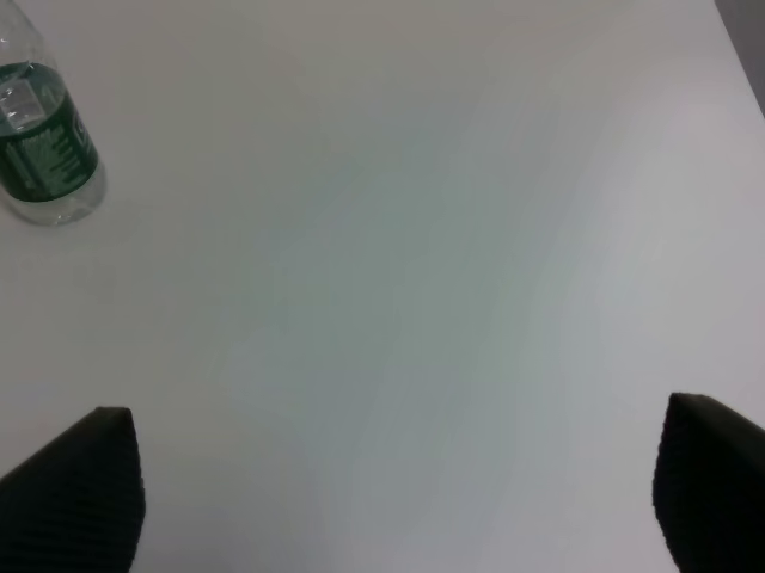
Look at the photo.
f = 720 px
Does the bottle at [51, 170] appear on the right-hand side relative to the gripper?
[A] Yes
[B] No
[B]
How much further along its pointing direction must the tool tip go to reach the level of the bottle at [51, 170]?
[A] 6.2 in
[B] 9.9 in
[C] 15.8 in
[B]
